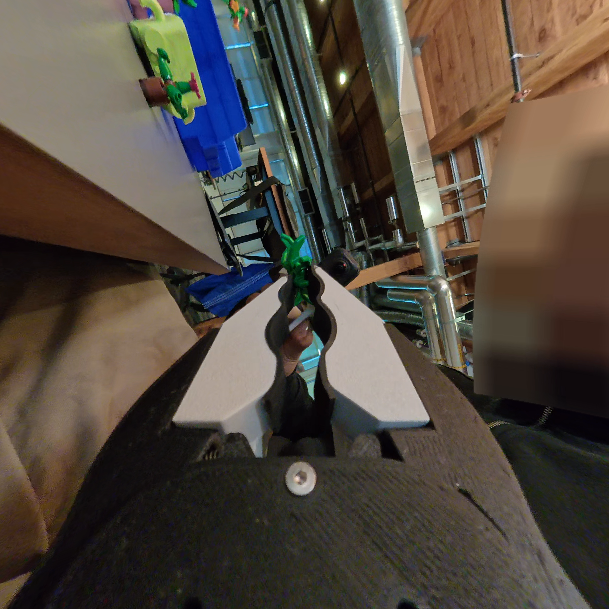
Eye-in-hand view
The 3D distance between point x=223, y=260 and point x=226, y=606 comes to 426 millimetres.
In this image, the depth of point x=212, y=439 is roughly 60 millimetres.
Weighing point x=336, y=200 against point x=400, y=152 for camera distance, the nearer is point x=400, y=152.
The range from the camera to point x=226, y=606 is 37 millimetres.
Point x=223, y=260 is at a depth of 428 millimetres.
